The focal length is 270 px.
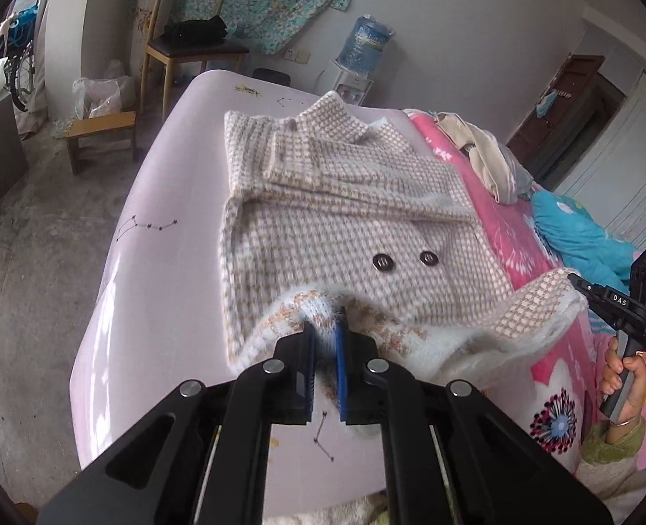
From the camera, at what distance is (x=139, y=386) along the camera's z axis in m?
0.17

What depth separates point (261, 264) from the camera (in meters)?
0.26

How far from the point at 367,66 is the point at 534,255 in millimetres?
1547

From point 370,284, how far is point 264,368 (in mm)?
220

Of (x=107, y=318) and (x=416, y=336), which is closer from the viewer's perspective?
(x=416, y=336)

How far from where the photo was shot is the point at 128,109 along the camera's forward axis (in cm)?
94.3

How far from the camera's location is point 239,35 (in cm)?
112.7

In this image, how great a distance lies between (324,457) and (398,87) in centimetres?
225.4

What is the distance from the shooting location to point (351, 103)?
1.62 m

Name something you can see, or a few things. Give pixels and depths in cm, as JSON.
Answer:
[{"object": "pale mat", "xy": [167, 250], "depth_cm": 23.6}, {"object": "coat", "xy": [346, 216], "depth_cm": 32.4}]

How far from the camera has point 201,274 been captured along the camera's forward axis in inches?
9.46

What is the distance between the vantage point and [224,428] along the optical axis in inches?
2.07

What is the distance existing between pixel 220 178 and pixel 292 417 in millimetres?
314

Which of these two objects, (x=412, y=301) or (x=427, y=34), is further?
(x=427, y=34)

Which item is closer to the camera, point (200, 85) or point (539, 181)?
point (200, 85)

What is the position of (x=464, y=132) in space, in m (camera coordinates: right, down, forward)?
(0.435, -0.393, 0.665)

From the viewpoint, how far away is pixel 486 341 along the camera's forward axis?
147mm

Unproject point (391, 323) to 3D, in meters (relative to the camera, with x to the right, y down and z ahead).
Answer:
(0.037, 0.033, 0.137)
